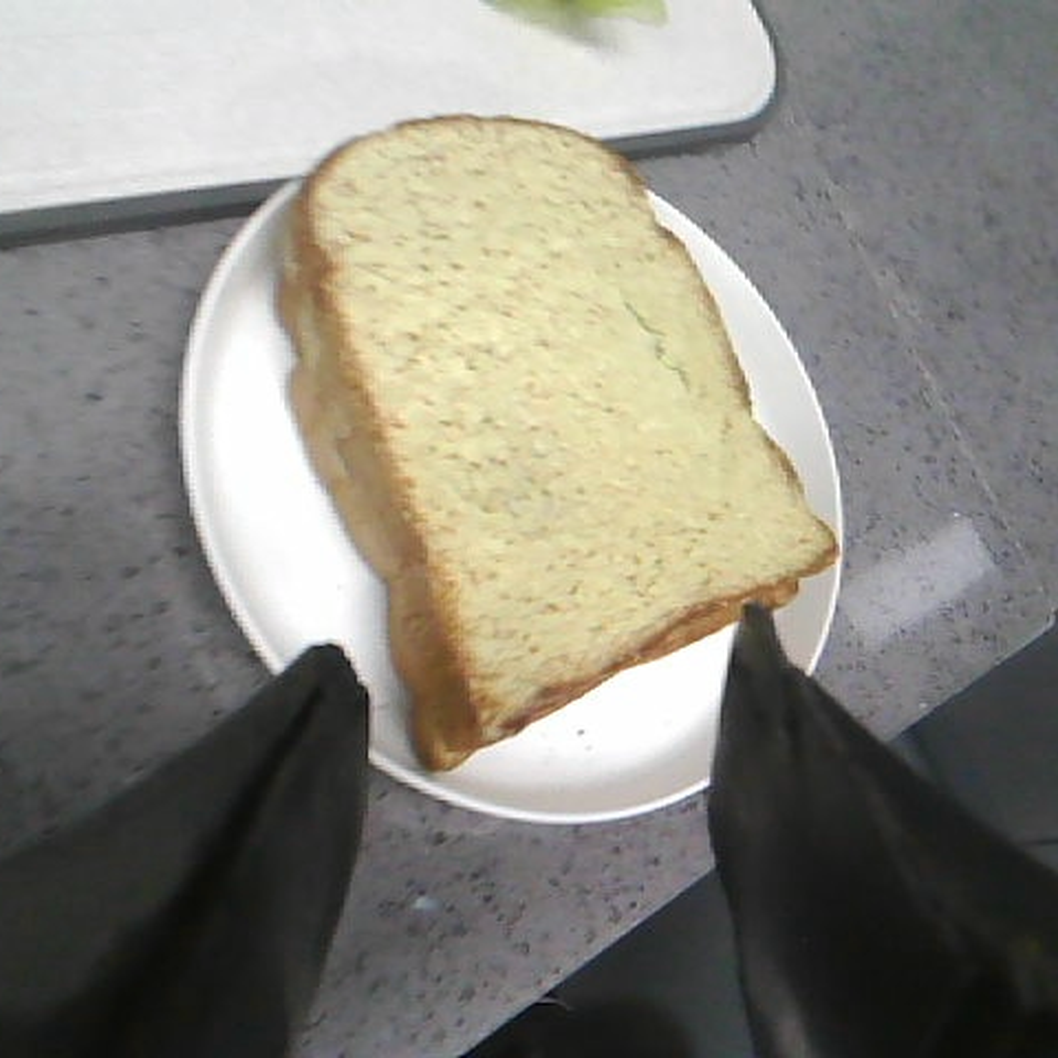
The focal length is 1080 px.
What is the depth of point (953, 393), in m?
0.390
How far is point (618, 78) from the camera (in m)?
0.355
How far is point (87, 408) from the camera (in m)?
0.242
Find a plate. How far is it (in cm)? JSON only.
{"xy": [627, 750], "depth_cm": 27.1}
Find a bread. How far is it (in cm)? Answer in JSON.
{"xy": [538, 450], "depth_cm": 24.2}
